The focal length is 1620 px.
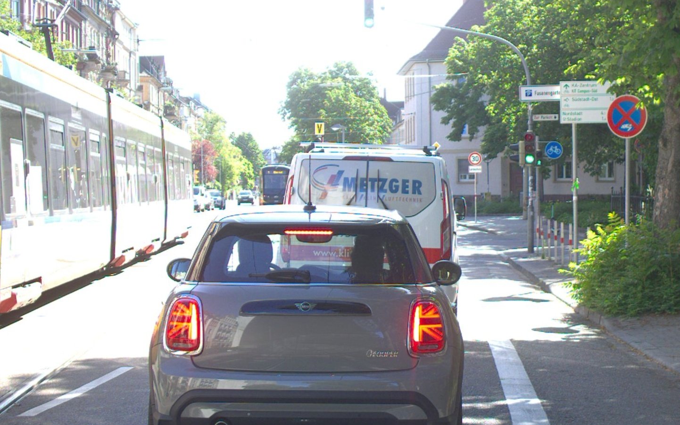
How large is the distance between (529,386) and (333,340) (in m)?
5.10

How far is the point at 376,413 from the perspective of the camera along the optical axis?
827 cm

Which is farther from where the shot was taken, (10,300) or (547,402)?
(10,300)

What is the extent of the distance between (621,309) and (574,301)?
4.87m

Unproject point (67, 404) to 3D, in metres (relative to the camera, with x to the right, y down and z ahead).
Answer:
(-1.95, 1.37, 11.58)

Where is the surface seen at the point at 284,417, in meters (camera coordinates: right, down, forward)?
(-0.28, 1.03, 8.21)

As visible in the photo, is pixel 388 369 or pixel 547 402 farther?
pixel 547 402

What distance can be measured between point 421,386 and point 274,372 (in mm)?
758

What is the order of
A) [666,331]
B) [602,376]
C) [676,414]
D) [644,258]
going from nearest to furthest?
[676,414] < [602,376] < [666,331] < [644,258]

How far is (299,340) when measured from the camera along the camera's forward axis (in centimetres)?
837

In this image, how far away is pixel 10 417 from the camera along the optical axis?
1123cm

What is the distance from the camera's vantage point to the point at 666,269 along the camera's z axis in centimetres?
2010

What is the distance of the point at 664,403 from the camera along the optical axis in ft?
40.4

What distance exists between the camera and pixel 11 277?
56.4 ft

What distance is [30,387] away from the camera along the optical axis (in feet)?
41.8

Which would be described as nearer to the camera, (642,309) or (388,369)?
(388,369)

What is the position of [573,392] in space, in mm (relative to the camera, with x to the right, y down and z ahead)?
(1865, 1429, 12892)

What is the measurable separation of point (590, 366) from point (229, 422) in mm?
7246

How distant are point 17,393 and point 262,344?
475cm

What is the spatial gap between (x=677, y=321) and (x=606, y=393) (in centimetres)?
668

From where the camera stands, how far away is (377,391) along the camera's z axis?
824 centimetres

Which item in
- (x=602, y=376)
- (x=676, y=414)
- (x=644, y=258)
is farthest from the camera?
(x=644, y=258)

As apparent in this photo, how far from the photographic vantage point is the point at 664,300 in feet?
65.2
